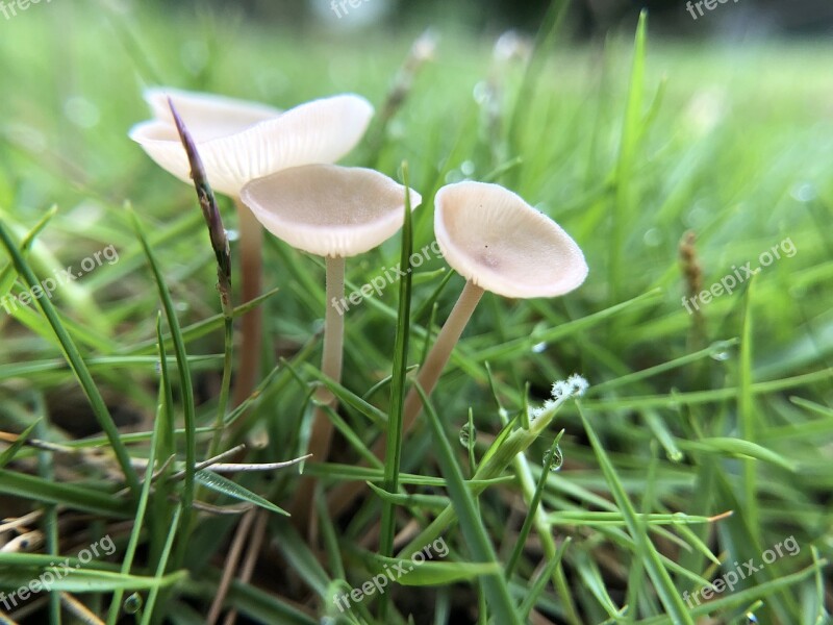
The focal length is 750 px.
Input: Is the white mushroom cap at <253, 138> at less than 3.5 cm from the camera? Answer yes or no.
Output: no
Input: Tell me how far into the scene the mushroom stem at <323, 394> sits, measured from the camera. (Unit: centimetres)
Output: 10.0 cm
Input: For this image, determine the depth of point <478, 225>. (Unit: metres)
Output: 0.089 m
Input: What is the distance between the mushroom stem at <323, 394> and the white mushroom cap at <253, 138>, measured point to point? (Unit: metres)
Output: 0.035 m
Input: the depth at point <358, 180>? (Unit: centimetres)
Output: 9.2 cm
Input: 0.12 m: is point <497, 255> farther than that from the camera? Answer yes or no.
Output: no
